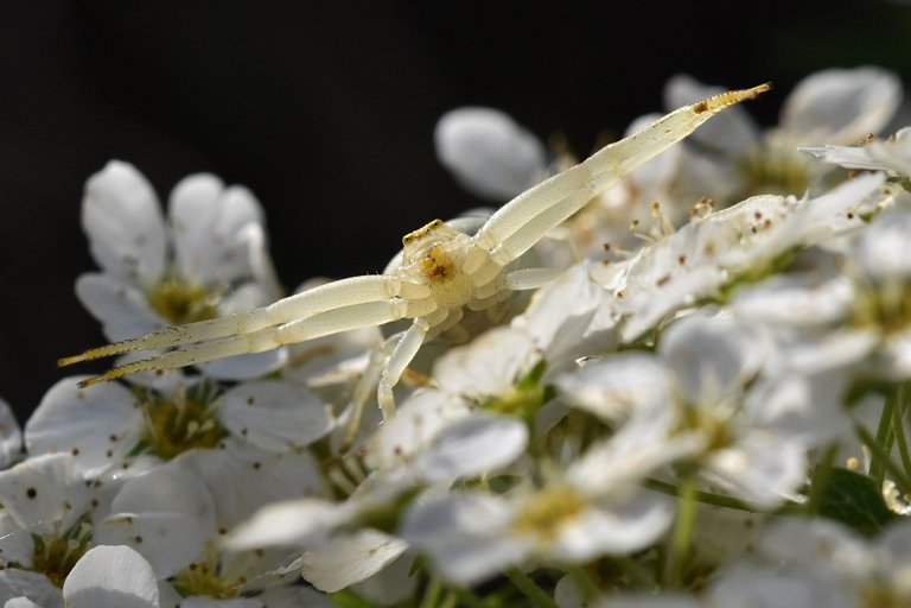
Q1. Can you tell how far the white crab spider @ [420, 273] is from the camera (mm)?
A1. Close to 58 mm.

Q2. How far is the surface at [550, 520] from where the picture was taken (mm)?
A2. That's 43 mm.

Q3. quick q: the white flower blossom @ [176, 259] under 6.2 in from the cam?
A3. yep

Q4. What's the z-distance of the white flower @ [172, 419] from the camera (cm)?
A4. I'd estimate 6.0 cm.

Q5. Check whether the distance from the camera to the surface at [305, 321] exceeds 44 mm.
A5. yep

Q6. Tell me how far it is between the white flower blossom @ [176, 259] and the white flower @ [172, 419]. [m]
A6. Roughly 0.009 m in a straight line.

